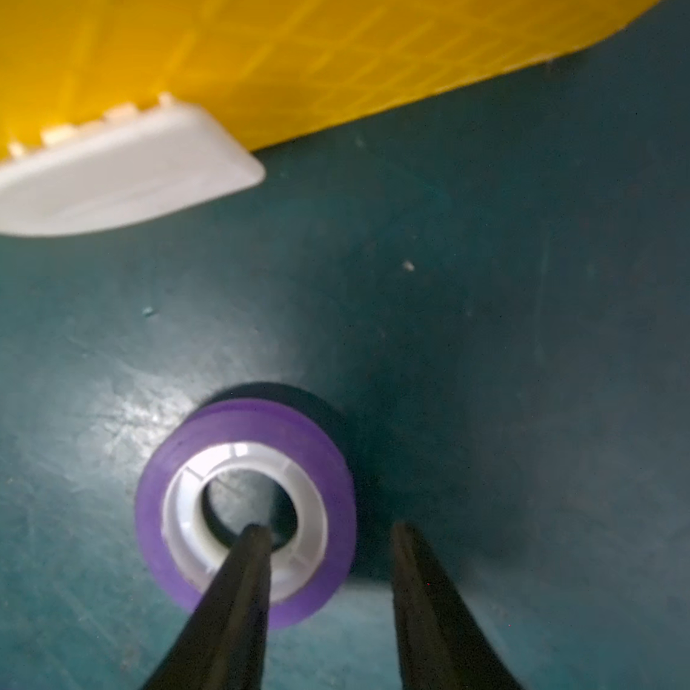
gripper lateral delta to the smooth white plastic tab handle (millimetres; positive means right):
-48
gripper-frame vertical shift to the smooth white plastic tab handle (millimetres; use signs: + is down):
-75
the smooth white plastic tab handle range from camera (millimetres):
64
